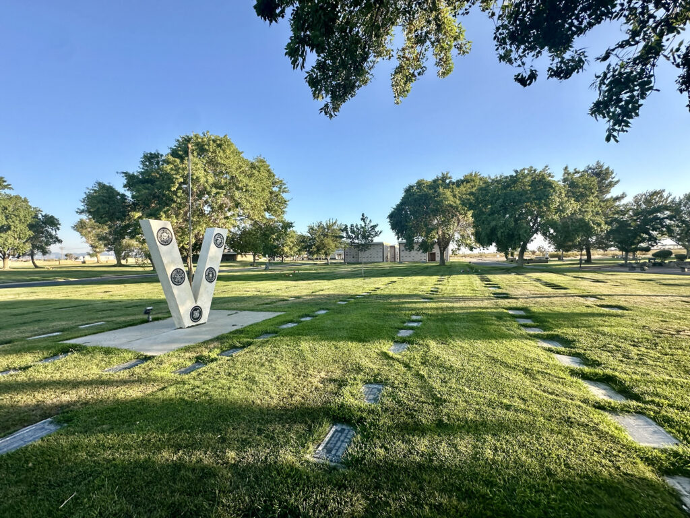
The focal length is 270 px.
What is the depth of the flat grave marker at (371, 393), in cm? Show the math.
Edges: (362, 387), (383, 387)
True span parallel to the image plane ≈ 22.2 cm
Apparent span = 383 − 362 = 21 px
Depth = focal length × true span / apparent span = 270 × 22.2 / 21 = 285.4 cm
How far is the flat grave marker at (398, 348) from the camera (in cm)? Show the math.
Edges: (389, 348), (407, 348)
True span parallel to the image plane ≈ 27.6 cm
Apparent span = 407 − 389 = 18 px
Depth = focal length × true span / apparent span = 270 × 27.6 / 18 = 414.0 cm
